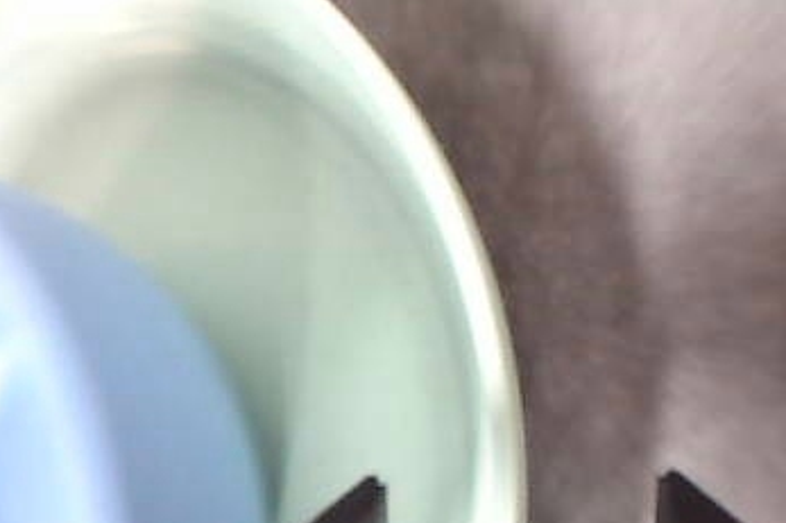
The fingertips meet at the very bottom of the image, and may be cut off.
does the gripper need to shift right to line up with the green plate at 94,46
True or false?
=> false
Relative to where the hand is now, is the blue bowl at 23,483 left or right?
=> left
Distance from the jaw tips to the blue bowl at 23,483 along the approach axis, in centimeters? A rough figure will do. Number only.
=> 7
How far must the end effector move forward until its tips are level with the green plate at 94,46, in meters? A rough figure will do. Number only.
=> 0.11
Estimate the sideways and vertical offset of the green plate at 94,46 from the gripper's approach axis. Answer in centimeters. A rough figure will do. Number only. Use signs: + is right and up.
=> [-9, 4]
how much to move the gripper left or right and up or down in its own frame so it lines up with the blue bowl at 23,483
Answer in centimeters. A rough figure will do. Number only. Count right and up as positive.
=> [-10, -4]
